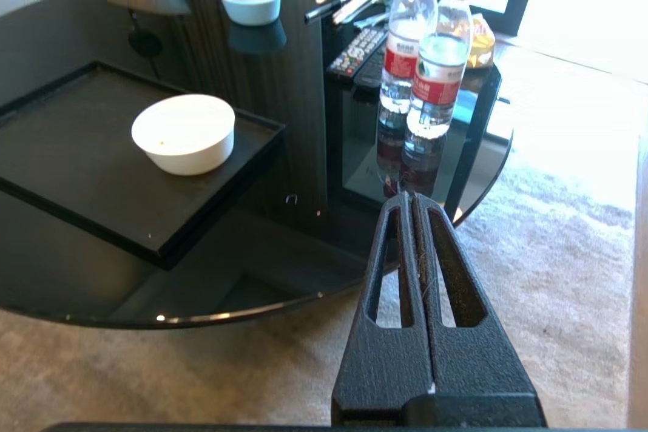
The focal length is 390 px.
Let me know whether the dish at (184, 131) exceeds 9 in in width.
no
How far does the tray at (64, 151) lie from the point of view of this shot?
19.5 in
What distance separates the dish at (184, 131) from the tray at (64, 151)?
6.0 in
